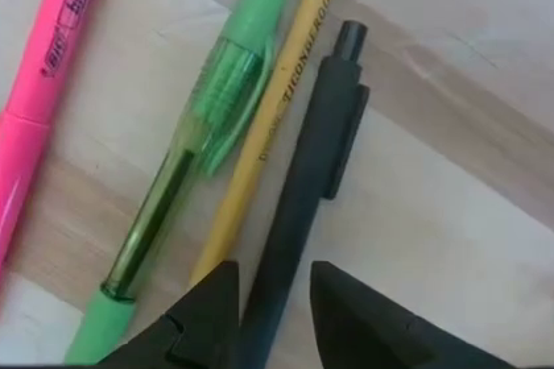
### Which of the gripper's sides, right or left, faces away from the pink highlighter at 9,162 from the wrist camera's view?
right

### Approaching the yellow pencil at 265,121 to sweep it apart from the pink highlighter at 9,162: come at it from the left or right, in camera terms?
left

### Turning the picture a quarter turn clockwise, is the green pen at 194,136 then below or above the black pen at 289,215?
above

